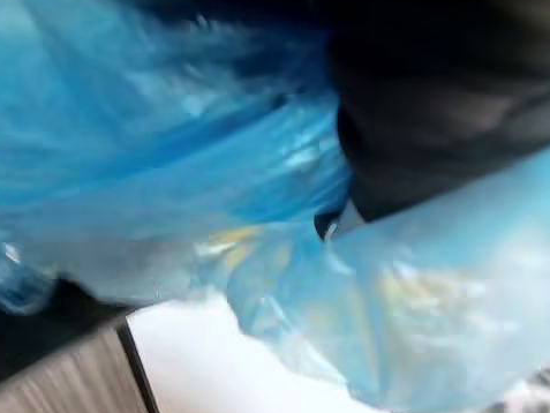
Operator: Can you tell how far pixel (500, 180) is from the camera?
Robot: 0.066 m.
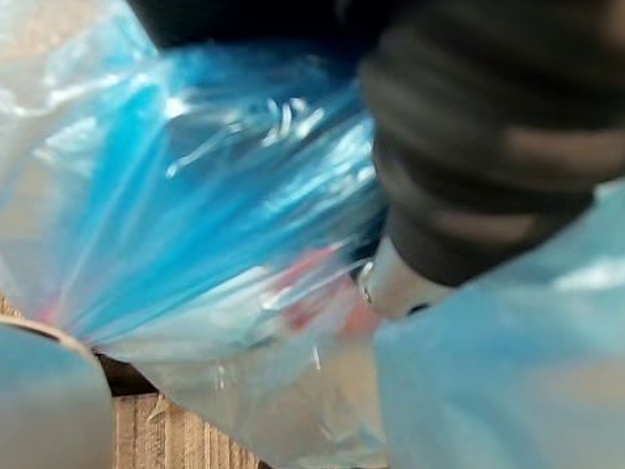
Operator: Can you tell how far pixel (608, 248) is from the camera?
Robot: 0.057 m.
